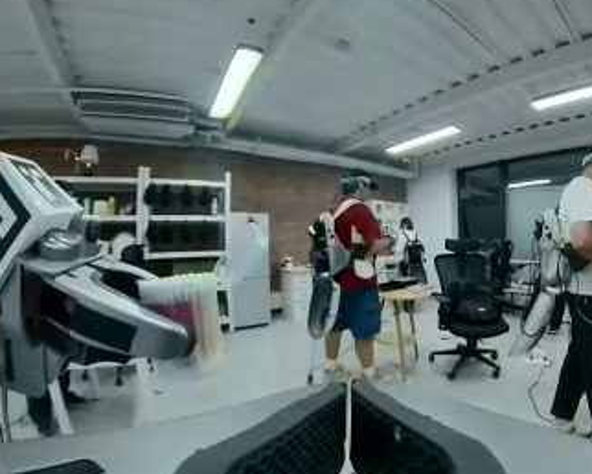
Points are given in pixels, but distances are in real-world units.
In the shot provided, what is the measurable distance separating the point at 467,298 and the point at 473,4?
2367 millimetres

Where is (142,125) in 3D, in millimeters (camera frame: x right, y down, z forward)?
(-1921, -1363, 3203)

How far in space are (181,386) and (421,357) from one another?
2.154 m

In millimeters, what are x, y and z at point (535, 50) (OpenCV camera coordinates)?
(2046, -1725, 1647)

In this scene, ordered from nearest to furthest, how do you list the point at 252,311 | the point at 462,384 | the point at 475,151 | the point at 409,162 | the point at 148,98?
the point at 462,384 → the point at 148,98 → the point at 252,311 → the point at 475,151 → the point at 409,162

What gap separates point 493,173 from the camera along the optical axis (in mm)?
4166

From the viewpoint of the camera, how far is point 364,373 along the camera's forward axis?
6.491 feet

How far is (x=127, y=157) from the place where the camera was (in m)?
3.539

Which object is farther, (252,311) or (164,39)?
(252,311)

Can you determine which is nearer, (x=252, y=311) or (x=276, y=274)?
(x=252, y=311)

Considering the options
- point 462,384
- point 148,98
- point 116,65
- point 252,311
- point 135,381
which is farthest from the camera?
point 252,311

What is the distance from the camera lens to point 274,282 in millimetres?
4371

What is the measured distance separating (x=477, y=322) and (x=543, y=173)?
11.119ft

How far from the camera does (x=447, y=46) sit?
1.955 metres

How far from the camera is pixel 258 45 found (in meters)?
2.236

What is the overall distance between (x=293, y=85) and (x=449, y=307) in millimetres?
2792

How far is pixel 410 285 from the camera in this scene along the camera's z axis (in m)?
2.276

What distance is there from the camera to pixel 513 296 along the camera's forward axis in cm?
343.1

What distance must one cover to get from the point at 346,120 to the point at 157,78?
2.445 metres

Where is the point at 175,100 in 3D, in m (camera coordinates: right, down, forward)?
(-1.436, -1.586, 3.035)

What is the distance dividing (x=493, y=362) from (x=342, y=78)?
3.113 m

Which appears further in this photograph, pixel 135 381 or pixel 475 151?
pixel 475 151

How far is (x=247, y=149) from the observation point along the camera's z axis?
3976mm
